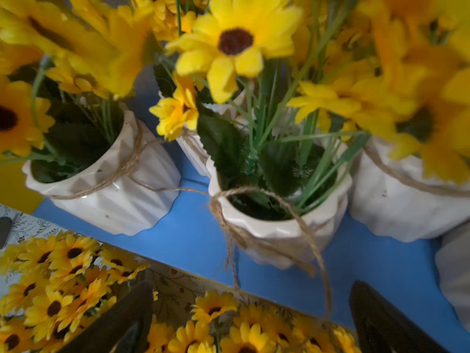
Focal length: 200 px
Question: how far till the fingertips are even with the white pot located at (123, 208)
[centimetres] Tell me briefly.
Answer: 7.5 centimeters or so.

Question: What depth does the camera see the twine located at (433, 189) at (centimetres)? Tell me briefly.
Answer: Roughly 10.4 centimeters.

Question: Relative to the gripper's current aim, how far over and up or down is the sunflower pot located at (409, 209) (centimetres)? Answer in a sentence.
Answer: Slide 9.3 centimeters right and 1.7 centimeters up.

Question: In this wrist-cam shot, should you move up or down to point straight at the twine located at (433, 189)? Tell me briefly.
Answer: Looks like up.

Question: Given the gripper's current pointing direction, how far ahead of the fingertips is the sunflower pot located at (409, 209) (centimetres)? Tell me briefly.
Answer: Roughly 4.0 centimeters.

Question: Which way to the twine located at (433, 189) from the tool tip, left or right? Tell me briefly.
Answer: Should be right.

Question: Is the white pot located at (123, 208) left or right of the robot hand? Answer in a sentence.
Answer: I'd say left.

